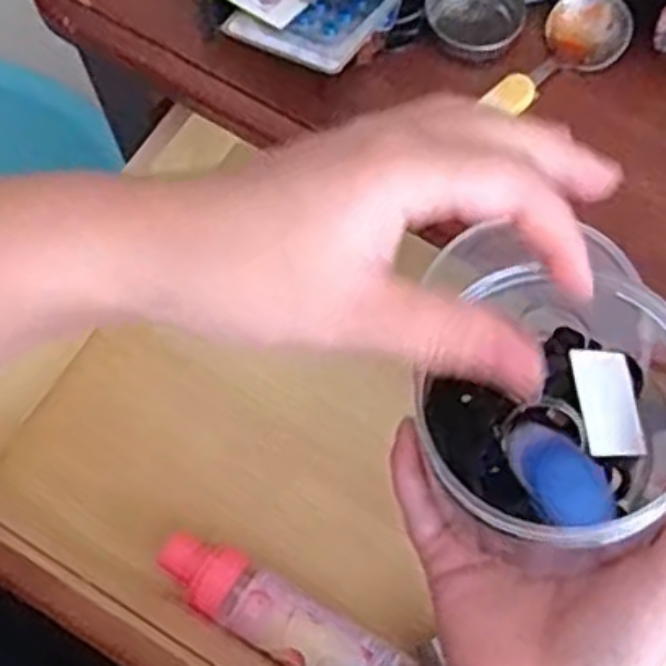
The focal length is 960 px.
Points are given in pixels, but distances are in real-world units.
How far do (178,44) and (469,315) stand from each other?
0.265m

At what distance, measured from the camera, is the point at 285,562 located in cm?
52.3

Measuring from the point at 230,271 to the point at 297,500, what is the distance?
0.951 ft

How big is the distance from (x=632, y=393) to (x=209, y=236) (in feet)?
0.600

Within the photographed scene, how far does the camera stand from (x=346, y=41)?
0.411 meters

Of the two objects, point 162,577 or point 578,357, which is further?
point 162,577

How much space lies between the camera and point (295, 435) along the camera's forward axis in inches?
20.81

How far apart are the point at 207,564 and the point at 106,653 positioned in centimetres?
7.7

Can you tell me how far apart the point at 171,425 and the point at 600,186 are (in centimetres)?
29.2

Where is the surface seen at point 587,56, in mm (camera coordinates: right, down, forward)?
(119, -130, 442)

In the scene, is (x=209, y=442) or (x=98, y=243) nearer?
(x=98, y=243)

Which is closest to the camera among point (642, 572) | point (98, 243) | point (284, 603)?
point (98, 243)

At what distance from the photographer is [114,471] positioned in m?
0.522

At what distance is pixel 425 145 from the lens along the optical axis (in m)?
0.266

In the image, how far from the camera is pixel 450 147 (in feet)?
0.883

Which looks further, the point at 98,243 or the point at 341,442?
the point at 341,442

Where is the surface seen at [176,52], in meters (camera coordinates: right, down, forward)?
(-0.074, -0.133, 0.459)

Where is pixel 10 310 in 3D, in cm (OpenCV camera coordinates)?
(-8.9, -0.6, 27.1)

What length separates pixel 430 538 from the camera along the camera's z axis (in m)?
0.360

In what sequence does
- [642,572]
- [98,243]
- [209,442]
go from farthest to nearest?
[209,442] > [642,572] > [98,243]

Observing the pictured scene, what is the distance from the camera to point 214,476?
1.727 feet

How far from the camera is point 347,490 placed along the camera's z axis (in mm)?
527

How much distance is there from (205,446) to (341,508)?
8.1cm
